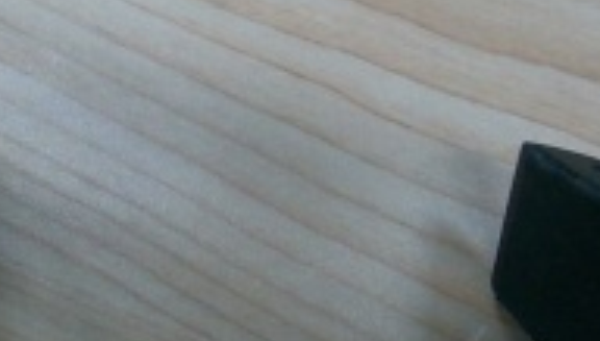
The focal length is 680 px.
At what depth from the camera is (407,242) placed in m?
0.111

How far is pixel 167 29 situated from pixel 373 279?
0.056 m

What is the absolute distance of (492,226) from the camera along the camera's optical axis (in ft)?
0.377

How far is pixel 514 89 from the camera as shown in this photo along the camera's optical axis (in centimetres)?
12.7

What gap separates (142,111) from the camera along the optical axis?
11.3 centimetres

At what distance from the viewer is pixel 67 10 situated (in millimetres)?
119

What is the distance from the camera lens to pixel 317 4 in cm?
12.9

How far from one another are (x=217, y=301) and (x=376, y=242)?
2.7 centimetres

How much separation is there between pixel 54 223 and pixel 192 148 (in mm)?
26

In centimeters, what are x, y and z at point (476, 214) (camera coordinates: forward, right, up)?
(11.5, 2.7, -0.7)

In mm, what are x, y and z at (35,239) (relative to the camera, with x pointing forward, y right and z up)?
(100, -41, -11)

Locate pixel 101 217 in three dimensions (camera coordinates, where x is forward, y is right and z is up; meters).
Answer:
(0.104, -0.031, -0.007)

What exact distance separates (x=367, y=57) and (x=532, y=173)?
0.043m

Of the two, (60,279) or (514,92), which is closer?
(60,279)

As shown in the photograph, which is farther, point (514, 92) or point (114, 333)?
point (514, 92)

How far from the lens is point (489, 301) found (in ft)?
0.359

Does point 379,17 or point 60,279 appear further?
point 379,17

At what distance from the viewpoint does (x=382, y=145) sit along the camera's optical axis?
4.63 inches

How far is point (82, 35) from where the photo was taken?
0.117 m

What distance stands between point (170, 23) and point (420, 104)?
0.046 m

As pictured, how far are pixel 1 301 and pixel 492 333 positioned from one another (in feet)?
0.237
